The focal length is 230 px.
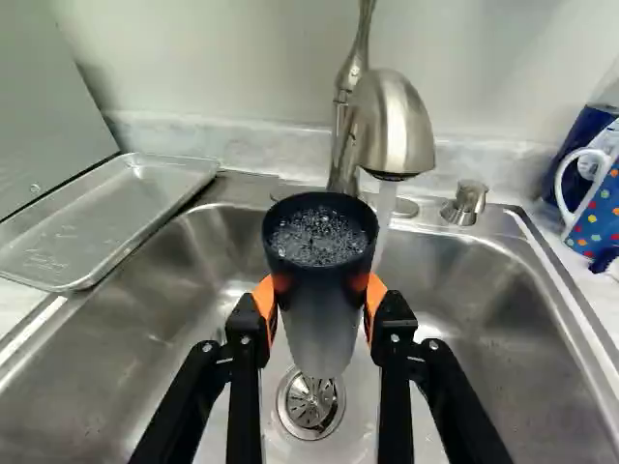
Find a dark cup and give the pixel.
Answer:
(320, 253)

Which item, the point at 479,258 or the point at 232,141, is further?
the point at 232,141

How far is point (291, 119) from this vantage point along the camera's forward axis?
1.441 feet

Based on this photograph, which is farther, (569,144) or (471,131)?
(471,131)

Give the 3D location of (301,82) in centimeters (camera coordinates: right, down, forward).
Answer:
(-2.9, -27.4, 39.5)

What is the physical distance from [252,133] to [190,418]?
45.5cm

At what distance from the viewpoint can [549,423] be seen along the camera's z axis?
23.1 centimetres

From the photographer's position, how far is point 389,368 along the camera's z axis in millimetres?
109

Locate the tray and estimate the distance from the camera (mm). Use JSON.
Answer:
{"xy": [102, 228], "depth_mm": 359}

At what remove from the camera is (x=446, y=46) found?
327 mm

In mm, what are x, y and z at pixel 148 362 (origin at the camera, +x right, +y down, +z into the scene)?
(-261, 186, 352)

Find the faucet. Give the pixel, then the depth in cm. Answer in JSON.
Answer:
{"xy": [392, 126], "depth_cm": 13.8}

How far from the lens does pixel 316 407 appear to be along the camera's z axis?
0.376 m

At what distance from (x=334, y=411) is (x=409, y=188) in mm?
410

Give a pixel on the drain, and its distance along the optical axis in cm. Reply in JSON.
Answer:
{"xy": [309, 411], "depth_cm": 37.2}

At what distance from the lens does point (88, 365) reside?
268mm

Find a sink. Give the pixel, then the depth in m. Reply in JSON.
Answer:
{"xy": [503, 339], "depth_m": 0.323}

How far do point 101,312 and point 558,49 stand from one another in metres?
0.700

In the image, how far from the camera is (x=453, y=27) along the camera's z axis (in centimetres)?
31.2

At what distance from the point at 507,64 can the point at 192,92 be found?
529 millimetres

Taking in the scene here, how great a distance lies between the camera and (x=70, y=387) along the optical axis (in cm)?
25.0
